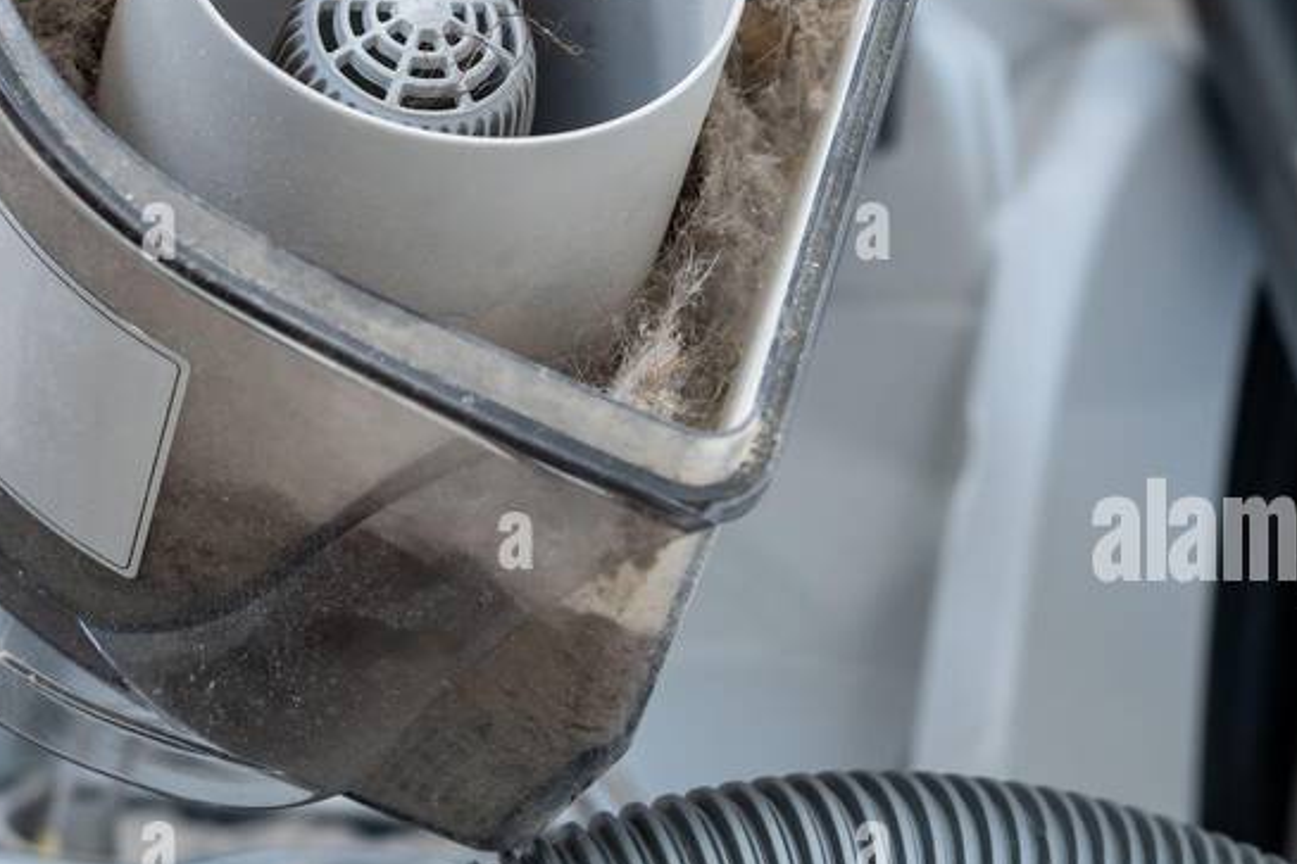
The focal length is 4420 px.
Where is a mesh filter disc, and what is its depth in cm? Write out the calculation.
Pixel: (415, 41)
Opposite edges: (293, 3), (539, 82)
Span in the image = √((539 - 293)² + (82 - 3)²) = 258 px
True span ≈ 4.6 cm
Depth = focal length · true span / span in the image = 4420 · 4.6 / 258 = 78.8 cm
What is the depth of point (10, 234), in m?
0.775
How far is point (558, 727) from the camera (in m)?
0.802
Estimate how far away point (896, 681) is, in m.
1.070
